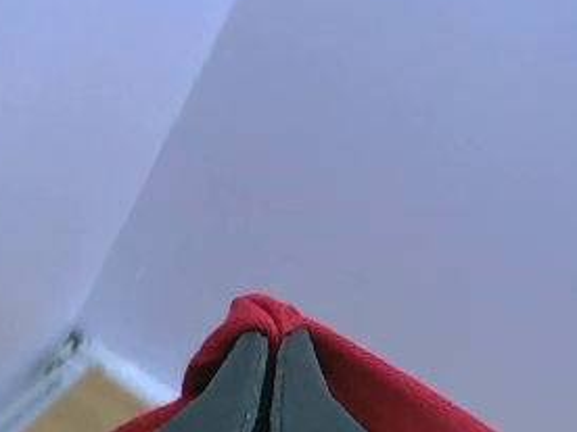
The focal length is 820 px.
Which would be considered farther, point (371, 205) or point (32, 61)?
point (371, 205)

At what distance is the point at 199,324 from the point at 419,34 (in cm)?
39.5

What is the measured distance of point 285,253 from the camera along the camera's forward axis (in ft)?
2.795

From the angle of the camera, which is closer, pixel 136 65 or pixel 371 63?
pixel 136 65

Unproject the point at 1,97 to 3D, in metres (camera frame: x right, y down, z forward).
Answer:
(-0.176, -0.073, 0.507)

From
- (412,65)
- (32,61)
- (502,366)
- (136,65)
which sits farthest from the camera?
(502,366)

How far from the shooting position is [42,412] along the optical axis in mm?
829

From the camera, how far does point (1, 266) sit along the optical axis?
66.6cm

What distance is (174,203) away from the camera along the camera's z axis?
34.16 inches

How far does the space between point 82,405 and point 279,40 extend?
42.8 cm

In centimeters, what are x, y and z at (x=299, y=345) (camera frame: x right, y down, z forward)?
(0.2, 2.1, 13.2)

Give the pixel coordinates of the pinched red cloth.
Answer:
(264,316)

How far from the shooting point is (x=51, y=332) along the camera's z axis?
0.885 meters

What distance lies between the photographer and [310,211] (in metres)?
0.829

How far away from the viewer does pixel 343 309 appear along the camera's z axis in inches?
33.64

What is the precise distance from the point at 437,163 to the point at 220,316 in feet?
0.967

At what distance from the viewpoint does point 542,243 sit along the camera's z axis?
0.774 metres

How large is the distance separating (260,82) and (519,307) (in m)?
0.337
